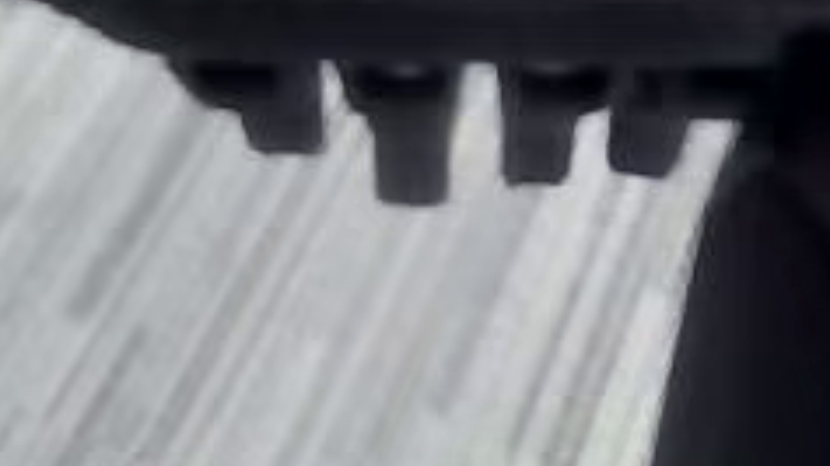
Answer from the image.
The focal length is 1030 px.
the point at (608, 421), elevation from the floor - 0 in
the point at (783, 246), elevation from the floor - 22 in
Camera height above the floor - 24 in
